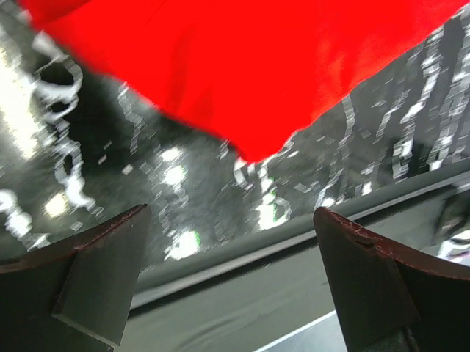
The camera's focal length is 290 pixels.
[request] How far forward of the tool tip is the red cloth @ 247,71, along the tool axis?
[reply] 2.8 inches
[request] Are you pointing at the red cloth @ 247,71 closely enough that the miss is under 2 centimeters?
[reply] no
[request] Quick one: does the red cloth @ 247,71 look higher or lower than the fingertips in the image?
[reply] higher
